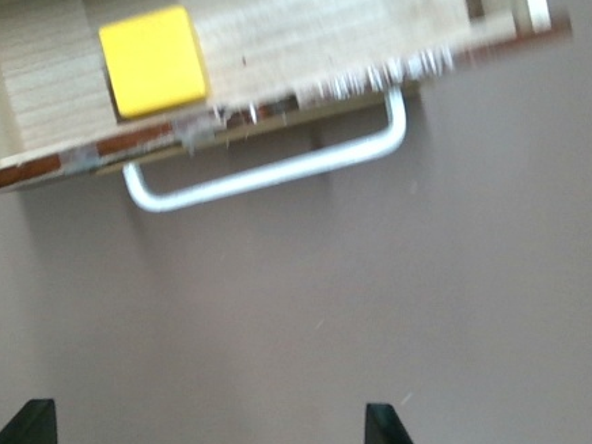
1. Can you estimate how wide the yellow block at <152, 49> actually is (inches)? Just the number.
2.0
